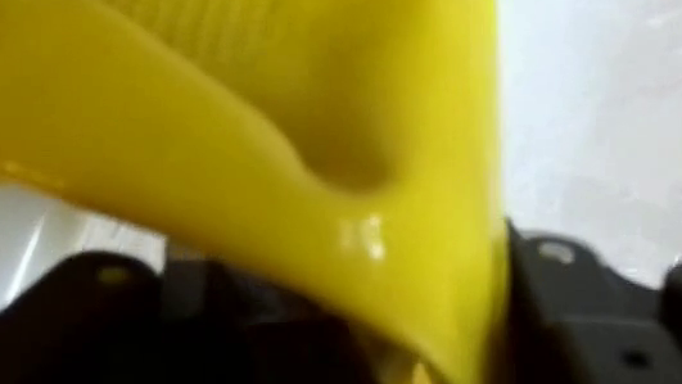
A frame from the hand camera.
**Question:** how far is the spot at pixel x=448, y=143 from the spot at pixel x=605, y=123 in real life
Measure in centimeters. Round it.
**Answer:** 26 cm

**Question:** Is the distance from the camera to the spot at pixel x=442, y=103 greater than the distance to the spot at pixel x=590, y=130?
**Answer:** no

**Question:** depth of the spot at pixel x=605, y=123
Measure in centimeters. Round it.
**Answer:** 37 cm

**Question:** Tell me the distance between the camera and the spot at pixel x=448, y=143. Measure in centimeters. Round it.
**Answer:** 13 cm

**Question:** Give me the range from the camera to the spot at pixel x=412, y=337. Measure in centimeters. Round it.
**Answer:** 12 cm

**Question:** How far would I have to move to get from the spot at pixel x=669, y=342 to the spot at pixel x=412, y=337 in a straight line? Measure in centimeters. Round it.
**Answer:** 3 cm

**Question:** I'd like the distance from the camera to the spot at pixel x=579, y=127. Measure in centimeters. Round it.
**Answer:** 37 cm

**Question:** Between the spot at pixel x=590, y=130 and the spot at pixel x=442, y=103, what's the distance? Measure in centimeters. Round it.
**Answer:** 25 cm

